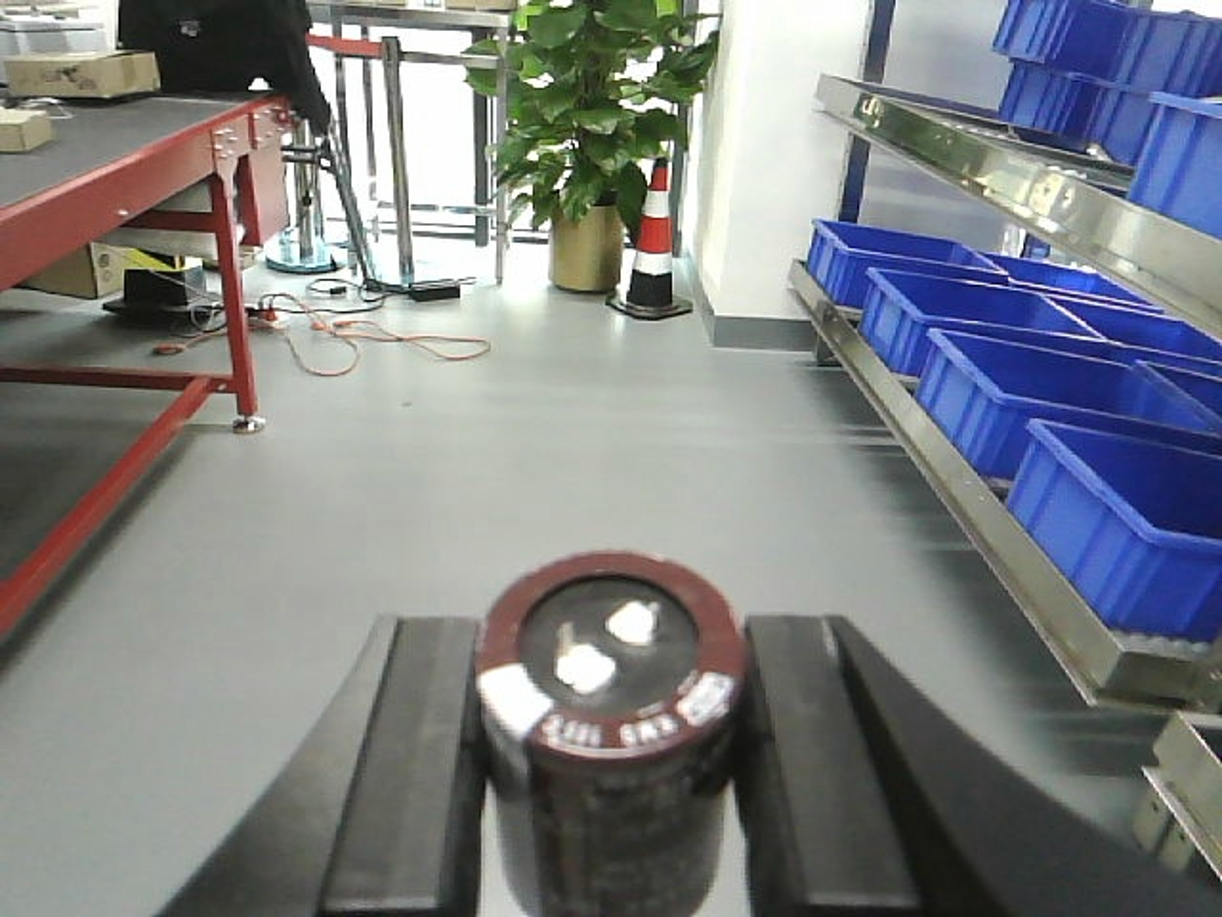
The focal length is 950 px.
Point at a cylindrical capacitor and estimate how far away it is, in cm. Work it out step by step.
Pixel: (613, 654)
Edge pixels: (489, 734), (728, 734)
Span in pixels = 728 - 489 = 239 px
Physical span: about 2.3 cm
Distance = focal length * physical span / span in pixels = 950 * 2.3 / 239 = 9.1 cm
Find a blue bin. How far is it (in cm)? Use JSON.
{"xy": [1114, 507], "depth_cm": 131.3}
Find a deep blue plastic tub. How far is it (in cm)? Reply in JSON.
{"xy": [905, 304], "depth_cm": 206.3}
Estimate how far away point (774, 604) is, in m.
1.863
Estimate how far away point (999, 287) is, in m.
2.242
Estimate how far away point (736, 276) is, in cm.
292.6
